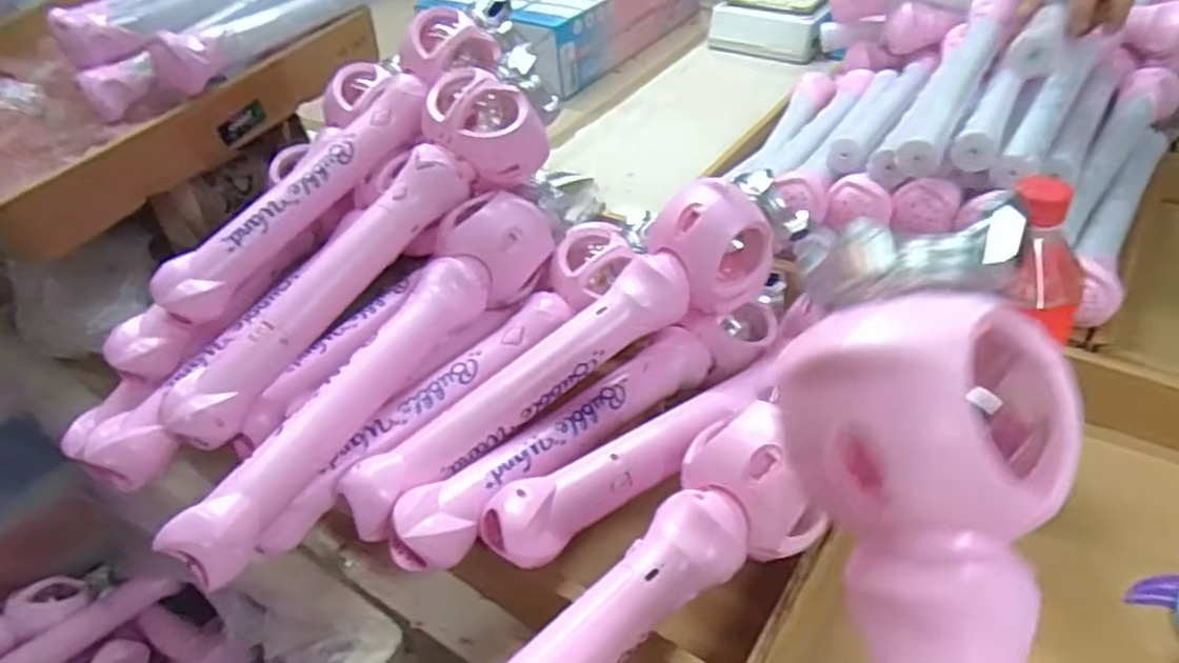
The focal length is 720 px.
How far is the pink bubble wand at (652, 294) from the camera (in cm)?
48.5
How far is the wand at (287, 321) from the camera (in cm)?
53.0
